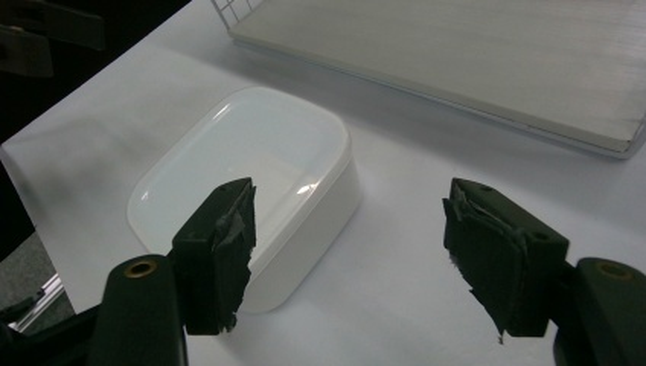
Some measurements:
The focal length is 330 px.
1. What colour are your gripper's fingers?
Very dark green or black
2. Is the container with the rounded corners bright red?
No, it's white
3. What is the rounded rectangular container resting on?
The white table surface
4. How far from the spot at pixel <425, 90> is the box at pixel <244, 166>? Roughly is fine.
16cm
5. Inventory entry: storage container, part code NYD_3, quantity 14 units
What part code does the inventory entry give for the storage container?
The part code given for the storage container is NYD_3.
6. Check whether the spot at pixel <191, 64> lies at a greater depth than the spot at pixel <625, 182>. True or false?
true
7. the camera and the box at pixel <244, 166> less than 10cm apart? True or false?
false
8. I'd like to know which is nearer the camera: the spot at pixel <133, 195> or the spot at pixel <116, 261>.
the spot at pixel <133, 195>
